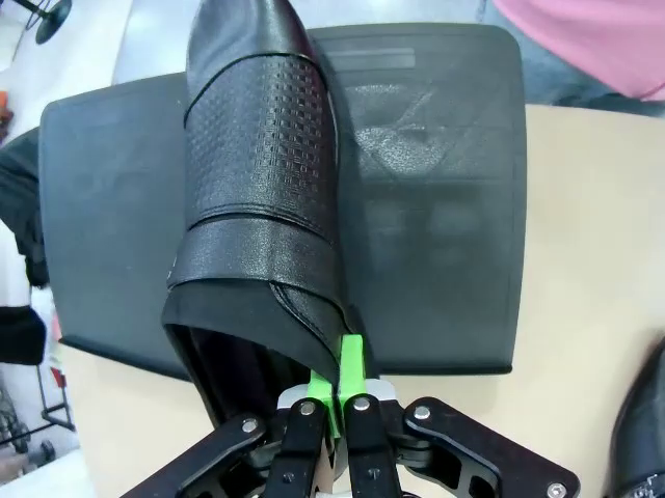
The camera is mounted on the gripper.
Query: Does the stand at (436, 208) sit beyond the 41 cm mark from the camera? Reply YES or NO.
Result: NO
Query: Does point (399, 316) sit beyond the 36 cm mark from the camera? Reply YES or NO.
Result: NO
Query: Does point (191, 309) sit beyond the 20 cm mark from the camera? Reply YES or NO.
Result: NO
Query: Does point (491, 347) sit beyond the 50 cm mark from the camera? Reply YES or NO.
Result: NO
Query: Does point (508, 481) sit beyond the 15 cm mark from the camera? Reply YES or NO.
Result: NO
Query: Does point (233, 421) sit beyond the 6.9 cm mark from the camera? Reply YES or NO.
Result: YES
